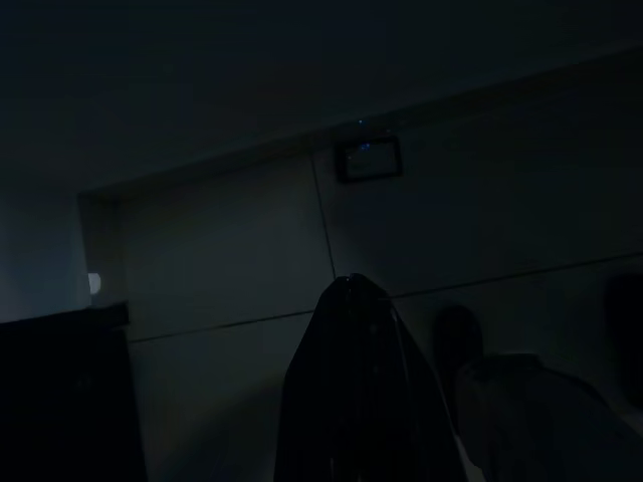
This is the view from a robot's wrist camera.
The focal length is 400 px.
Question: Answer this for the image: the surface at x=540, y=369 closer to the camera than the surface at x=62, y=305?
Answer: Yep.

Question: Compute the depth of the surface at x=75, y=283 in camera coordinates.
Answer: About 657 mm.

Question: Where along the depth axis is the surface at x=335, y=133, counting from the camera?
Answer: About 626 mm.

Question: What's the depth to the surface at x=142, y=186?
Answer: About 733 mm.

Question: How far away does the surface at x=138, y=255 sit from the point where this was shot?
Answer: About 773 mm.

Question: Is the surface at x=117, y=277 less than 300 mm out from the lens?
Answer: Nope.

